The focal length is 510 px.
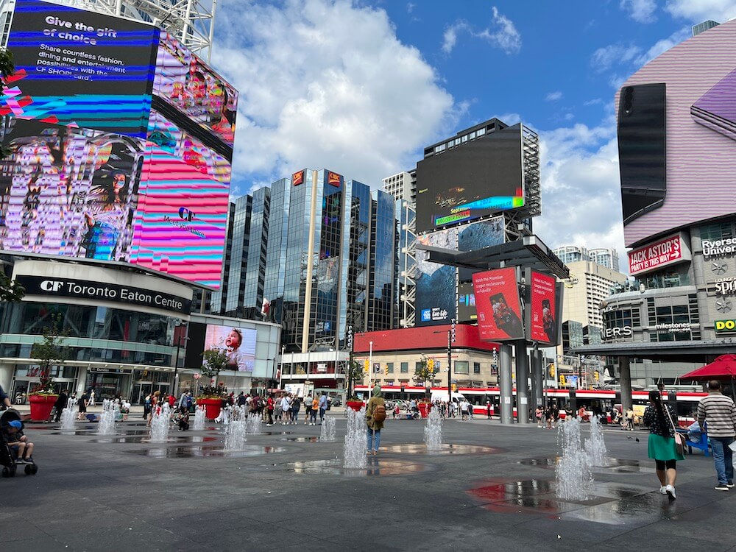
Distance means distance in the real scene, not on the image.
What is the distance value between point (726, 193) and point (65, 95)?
75487 mm

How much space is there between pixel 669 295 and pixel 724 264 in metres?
7.31

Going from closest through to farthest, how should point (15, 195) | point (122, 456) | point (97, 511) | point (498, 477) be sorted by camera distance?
point (97, 511) → point (498, 477) → point (122, 456) → point (15, 195)

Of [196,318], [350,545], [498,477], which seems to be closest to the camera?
[350,545]

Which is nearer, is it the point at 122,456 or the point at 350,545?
the point at 350,545

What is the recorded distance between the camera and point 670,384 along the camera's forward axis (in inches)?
2778

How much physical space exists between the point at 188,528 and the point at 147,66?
6293cm

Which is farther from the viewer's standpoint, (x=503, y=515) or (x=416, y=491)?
(x=416, y=491)

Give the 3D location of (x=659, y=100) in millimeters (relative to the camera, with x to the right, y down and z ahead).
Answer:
(37900, -22855, 66000)

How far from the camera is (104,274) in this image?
2162 inches

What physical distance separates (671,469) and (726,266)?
65.0m

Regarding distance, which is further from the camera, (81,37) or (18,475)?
(81,37)

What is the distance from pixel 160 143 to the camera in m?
58.5

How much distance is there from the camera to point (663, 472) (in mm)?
8156

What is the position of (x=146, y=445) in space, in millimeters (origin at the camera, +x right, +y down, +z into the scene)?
(-6583, 5033, 15039)

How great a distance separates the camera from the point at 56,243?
5209 cm

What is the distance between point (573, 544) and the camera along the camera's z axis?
17.5 ft

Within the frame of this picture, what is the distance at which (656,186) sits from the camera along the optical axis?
65.4 m

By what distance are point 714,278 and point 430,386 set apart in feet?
127

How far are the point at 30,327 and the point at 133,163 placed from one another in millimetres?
19988

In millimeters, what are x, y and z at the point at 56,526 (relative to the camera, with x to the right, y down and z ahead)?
(-3471, 2791, 5645)

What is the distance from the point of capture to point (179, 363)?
64.2 meters

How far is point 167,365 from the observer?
59.7 metres
